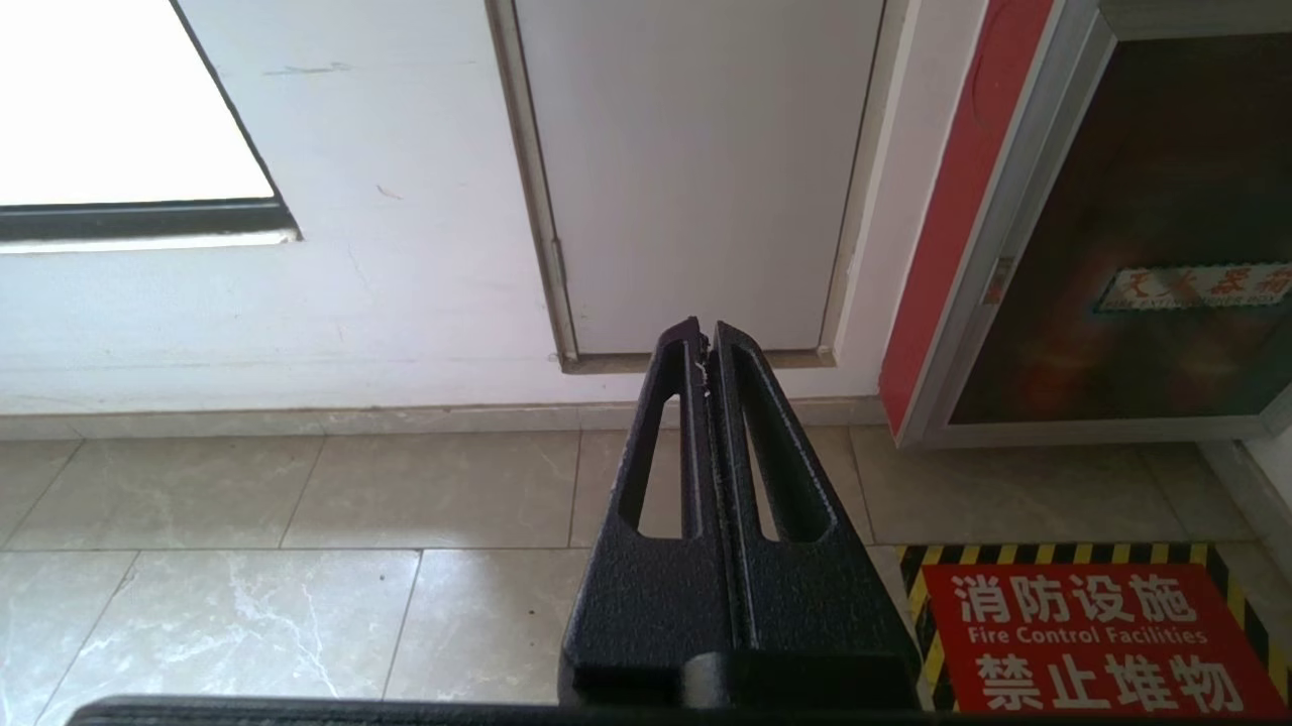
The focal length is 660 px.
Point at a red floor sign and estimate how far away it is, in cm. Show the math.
Location: (1110, 638)
Opposite edges: (941, 637), (1246, 640)
Size in pixels = √((1246 − 941)² + (640 − 637)²) = 305 px
Real size ≈ 50.9 cm
Depth = focal length × real size / size in pixels = 660 × 50.9 / 305 = 110.1 cm
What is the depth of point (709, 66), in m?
0.952
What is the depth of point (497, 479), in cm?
140.5
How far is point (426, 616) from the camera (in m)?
1.215
